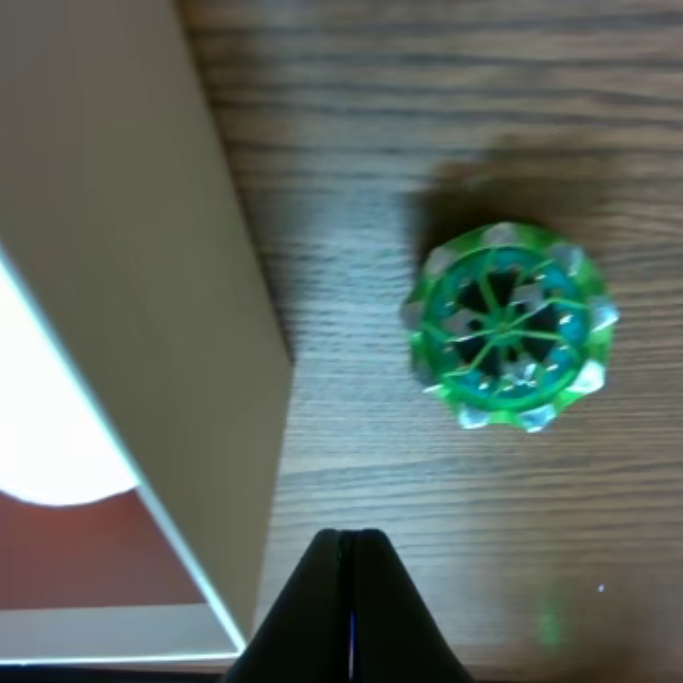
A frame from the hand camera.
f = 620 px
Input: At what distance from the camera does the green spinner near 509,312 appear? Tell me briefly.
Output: The camera sees the green spinner near 509,312 at a depth of 14.9 centimeters.
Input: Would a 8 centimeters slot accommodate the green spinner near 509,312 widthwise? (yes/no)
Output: yes
